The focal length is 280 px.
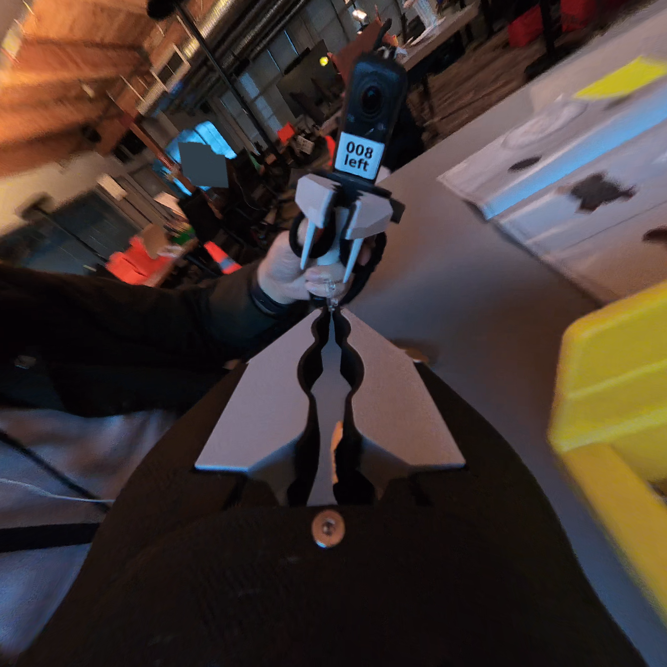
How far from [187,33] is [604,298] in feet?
23.416

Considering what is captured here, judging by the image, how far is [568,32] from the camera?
98.00 inches

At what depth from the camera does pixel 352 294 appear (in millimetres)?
275

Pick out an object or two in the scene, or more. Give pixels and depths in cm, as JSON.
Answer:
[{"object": "grey table", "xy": [451, 288], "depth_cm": 26.5}, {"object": "open instruction booklet", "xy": [556, 176], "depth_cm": 27.9}]

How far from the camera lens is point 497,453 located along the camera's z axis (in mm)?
67

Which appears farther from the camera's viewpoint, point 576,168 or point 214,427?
point 576,168

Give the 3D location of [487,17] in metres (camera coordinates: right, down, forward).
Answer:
(2.158, -4.431, 3.920)

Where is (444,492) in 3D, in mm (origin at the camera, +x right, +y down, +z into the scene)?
(23, 34, 59)

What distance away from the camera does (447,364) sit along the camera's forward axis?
0.704 ft

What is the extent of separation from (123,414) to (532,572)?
0.364 m

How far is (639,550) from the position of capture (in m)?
0.080

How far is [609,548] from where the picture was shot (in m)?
0.116

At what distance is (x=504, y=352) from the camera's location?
0.196 m

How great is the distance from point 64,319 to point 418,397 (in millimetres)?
382

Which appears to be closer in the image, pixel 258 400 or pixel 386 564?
pixel 386 564

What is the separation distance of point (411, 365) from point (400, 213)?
15.5 centimetres

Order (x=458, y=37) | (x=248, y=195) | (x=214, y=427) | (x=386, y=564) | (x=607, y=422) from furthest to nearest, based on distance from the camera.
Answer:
(x=248, y=195) → (x=458, y=37) → (x=607, y=422) → (x=214, y=427) → (x=386, y=564)

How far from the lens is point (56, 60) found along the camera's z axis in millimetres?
3675
